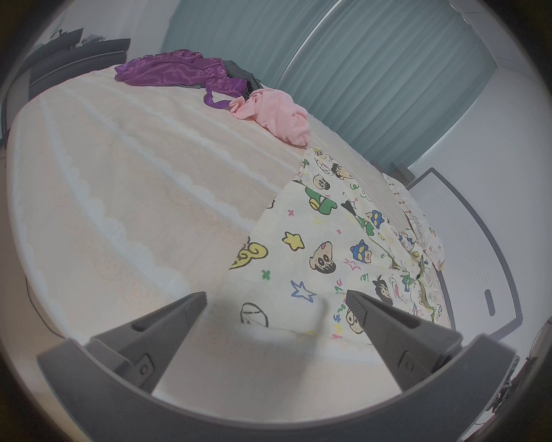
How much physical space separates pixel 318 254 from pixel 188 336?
0.14m

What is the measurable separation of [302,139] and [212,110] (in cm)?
20.9

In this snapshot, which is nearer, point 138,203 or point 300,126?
point 138,203

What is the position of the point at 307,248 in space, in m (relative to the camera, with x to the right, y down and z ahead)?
(0.034, 0.029, 0.154)

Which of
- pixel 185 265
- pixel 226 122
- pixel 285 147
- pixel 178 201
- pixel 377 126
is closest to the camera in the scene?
pixel 185 265

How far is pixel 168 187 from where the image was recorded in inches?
4.57

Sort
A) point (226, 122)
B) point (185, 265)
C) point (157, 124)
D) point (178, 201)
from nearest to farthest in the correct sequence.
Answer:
point (185, 265)
point (178, 201)
point (157, 124)
point (226, 122)

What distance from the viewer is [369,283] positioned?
0.18 meters

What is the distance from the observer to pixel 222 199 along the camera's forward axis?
141 mm

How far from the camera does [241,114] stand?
283 millimetres

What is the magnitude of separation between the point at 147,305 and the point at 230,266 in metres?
0.06

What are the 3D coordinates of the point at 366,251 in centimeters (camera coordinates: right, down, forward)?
(14.8, 5.0, 21.6)

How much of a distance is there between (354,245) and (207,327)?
208 mm

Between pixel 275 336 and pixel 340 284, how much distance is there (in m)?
0.09

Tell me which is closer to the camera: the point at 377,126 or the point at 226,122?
the point at 226,122

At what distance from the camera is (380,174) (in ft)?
3.37

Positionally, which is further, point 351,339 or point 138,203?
point 351,339

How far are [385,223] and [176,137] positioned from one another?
1.442 ft

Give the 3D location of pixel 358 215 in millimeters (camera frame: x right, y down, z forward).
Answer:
(166, -10, 273)

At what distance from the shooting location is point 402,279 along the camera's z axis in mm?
242

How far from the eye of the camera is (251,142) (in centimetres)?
24.2

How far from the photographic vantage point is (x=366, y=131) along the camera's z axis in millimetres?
1225

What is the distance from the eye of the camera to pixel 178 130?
0.17 meters
